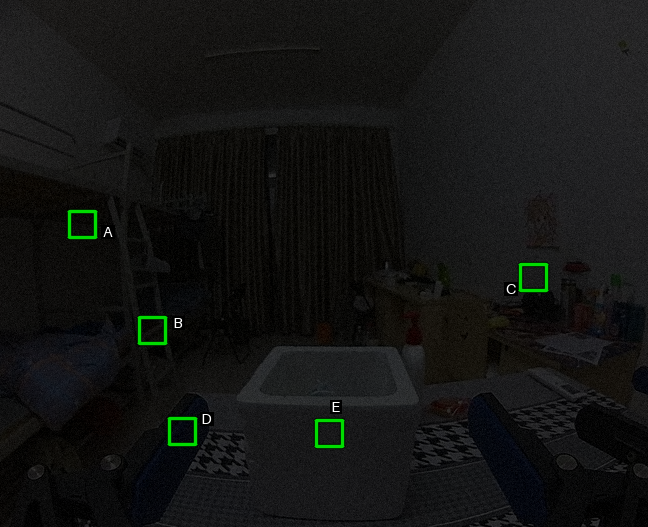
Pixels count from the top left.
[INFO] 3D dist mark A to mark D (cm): 324
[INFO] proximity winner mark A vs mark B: mark B
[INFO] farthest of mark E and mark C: mark C
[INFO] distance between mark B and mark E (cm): 188
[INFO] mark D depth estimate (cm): 8
